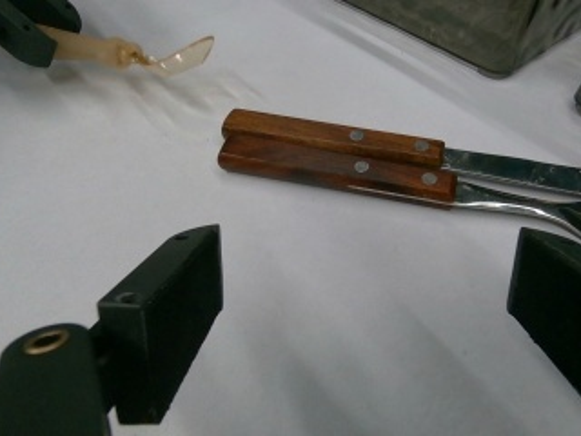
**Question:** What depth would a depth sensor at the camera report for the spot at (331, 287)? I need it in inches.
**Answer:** 5.3 inches

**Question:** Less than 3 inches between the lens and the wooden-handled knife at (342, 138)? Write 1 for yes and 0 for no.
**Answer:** 0

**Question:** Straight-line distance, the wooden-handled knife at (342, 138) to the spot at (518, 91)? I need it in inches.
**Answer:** 3.8 inches

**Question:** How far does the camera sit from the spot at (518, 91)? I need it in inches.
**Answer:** 7.3 inches

